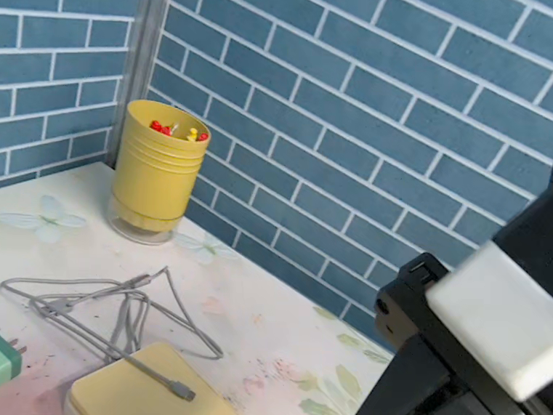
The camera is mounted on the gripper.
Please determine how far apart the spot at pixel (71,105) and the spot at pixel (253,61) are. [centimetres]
about 28.1 cm
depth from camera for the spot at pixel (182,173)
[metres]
about 0.666 m
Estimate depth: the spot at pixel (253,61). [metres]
about 0.779 m
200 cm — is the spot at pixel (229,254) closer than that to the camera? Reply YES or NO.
YES
